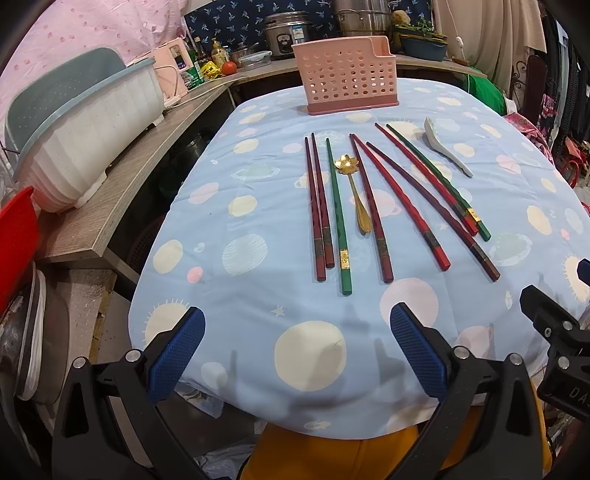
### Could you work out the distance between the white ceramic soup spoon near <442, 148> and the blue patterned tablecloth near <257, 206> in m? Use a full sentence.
Measured point to point, the white ceramic soup spoon near <442, 148> and the blue patterned tablecloth near <257, 206> are 0.251 m apart.

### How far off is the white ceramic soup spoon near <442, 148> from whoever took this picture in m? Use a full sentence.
The range from the camera to the white ceramic soup spoon near <442, 148> is 0.238 m.

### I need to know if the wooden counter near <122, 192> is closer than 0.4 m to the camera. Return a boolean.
true

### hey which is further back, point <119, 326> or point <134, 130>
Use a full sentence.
For point <119, 326> versus point <134, 130>, the deeper object is point <134, 130>.

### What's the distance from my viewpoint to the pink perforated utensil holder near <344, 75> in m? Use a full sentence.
The depth at the pink perforated utensil holder near <344, 75> is 0.317 m.

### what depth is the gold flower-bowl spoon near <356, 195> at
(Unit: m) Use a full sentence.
Measured from the camera, the gold flower-bowl spoon near <356, 195> is 0.230 m away.

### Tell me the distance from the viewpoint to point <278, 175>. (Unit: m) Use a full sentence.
In camera coordinates, point <278, 175> has a depth of 0.280 m.

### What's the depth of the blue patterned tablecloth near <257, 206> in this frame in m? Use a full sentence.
The depth of the blue patterned tablecloth near <257, 206> is 0.251 m.

